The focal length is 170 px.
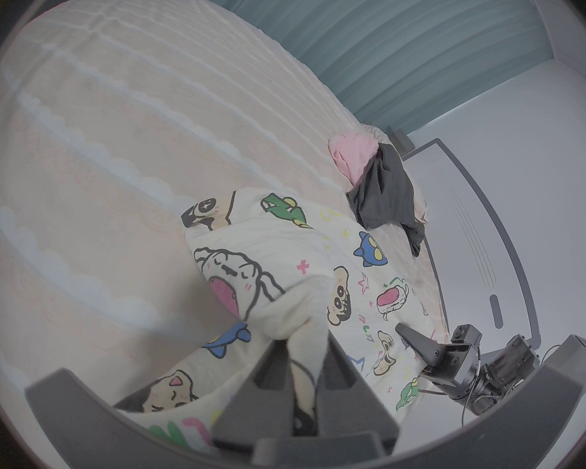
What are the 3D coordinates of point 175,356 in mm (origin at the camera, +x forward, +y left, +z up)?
(76, 68, -70)

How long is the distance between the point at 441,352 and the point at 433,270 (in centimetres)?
83.7

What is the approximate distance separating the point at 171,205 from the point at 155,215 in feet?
0.044

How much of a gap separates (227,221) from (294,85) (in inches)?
20.67

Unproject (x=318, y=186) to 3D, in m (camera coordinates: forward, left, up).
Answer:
(0.252, -0.038, 0.072)

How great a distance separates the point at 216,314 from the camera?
0.336 ft

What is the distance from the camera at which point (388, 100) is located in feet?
3.571

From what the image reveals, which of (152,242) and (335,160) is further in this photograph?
(335,160)

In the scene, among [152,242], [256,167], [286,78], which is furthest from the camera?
[286,78]

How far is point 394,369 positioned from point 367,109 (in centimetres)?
168.9

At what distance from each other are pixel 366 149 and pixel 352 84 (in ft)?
3.817

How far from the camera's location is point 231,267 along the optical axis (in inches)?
3.42

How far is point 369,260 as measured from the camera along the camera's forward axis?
0.159 metres

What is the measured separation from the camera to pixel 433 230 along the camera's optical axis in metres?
0.825

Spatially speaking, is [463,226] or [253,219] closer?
[253,219]

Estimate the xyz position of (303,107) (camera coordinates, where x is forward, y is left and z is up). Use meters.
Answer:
(0.367, -0.023, 0.313)

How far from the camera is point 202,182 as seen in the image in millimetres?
130

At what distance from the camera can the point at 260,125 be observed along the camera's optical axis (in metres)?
0.213

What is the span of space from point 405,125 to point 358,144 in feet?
4.982

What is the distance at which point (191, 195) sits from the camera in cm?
12.0

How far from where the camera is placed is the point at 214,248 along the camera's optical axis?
0.094 meters

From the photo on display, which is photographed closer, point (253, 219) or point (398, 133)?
point (253, 219)

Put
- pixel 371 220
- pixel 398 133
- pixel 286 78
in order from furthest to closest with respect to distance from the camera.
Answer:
pixel 398 133
pixel 286 78
pixel 371 220
